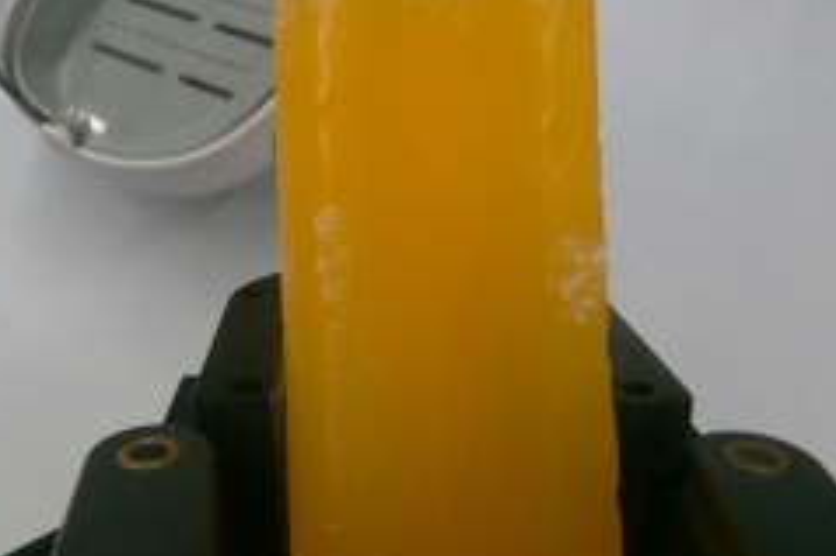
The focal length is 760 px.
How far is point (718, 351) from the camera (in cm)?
20.7
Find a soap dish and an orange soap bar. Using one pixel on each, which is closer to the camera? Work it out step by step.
Soap dish: pixel (117, 22), depth ≈ 18.1 cm
Orange soap bar: pixel (438, 169), depth ≈ 7.7 cm
Comparison: 7.7 < 18.1
Closer: orange soap bar
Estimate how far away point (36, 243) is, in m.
0.22
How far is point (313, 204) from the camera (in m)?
0.08
